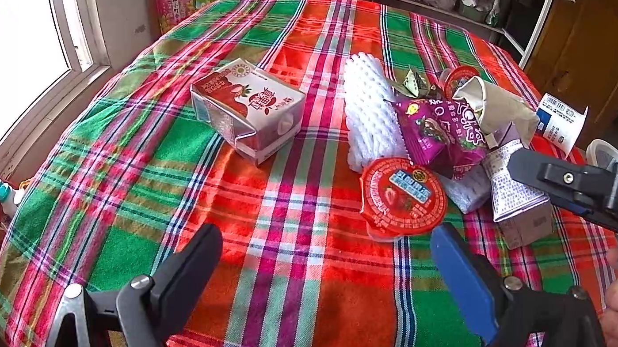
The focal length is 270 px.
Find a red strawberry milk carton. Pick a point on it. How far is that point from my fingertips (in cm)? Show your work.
Where the fingertips would meet: at (324, 219), depth: about 13.1 cm
Red strawberry milk carton: at (248, 110), depth: about 16.6 cm
Forward = object depth - fingertip depth = 16.6 - 13.1 = 3.5 cm
Right of the fingertips: about -4.8 cm
Down from the fingertips: about -5.9 cm
Distance = sqrt(forward^2 + right^2 + down^2) = sqrt(3.5^2 + (-4.8)^2 + (-5.9)^2) = 8.4 cm
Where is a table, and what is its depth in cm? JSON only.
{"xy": [108, 198], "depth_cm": 14.1}
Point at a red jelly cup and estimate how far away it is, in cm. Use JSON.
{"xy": [401, 198], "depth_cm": 12.7}
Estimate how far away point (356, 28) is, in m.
0.370
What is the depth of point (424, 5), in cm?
104.0
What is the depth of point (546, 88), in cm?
99.8
